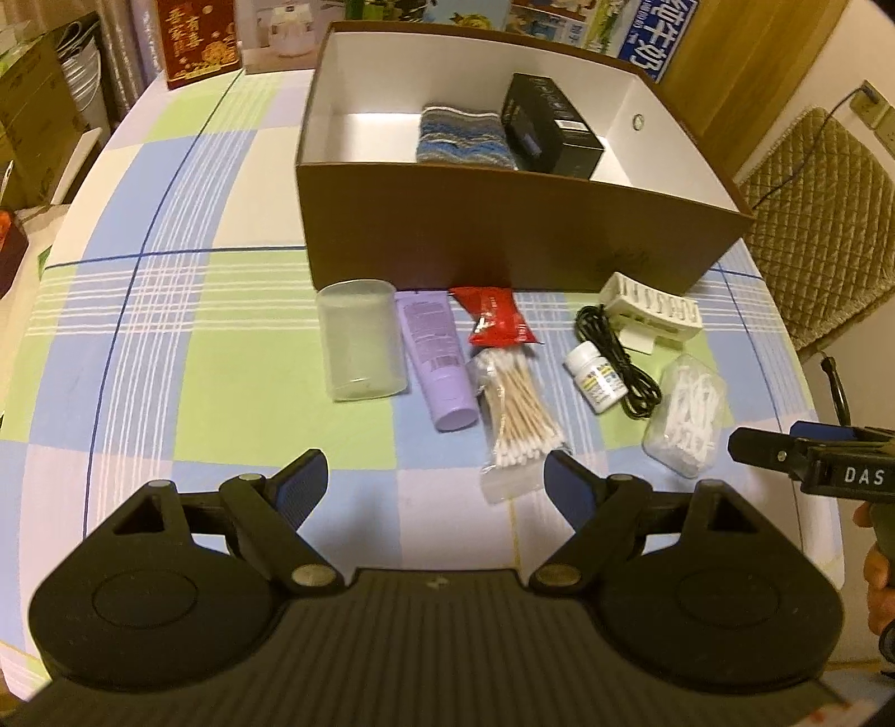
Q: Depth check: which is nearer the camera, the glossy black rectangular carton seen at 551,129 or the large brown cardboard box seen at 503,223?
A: the large brown cardboard box
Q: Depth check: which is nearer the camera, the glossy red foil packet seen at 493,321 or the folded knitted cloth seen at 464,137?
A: the glossy red foil packet
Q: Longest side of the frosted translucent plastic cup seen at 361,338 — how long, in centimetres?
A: 8 centimetres
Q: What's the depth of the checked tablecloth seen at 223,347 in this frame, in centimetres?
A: 27 centimetres
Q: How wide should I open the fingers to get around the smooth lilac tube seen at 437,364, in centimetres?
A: 3 centimetres
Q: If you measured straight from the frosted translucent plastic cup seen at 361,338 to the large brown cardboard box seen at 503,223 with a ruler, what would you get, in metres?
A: 0.12 metres
